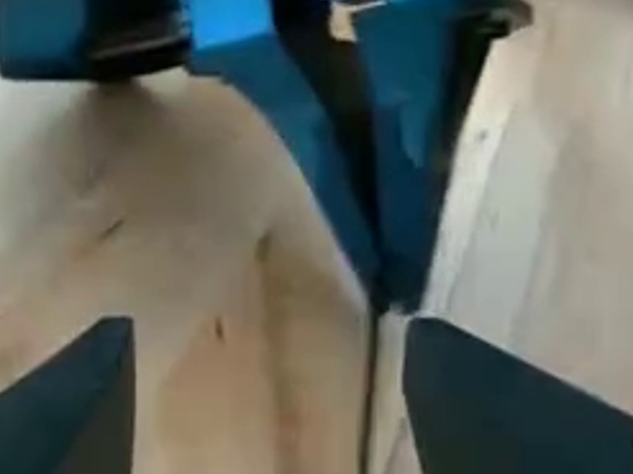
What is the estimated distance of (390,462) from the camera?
191mm

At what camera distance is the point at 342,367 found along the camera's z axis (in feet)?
0.677

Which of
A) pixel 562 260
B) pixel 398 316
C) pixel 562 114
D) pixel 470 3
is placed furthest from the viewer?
pixel 562 114

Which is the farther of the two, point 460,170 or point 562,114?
point 562,114

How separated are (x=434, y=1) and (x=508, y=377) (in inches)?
4.92

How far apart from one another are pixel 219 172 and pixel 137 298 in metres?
0.057

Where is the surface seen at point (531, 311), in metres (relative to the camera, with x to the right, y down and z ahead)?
(0.058, 0.020, 0.241)

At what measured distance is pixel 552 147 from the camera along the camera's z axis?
1.015ft

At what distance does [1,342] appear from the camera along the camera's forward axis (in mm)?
180

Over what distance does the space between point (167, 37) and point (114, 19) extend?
0.016m

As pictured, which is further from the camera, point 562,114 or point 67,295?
point 562,114

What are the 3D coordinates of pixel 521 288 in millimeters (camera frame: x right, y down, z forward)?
(57, 14, 247)

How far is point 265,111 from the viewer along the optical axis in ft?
0.686

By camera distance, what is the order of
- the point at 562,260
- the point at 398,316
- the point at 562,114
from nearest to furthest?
1. the point at 398,316
2. the point at 562,260
3. the point at 562,114

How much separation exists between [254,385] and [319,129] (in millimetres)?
64

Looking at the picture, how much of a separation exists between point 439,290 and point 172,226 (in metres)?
0.075

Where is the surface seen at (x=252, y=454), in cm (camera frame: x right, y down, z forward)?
(-1.4, 4.7, 18.1)

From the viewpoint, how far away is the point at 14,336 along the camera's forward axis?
7.19 inches

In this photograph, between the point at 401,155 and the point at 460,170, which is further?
the point at 460,170

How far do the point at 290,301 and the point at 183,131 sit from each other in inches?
2.79

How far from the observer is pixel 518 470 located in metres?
0.080

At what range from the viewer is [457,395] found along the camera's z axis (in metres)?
0.092

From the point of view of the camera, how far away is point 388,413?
20.0cm
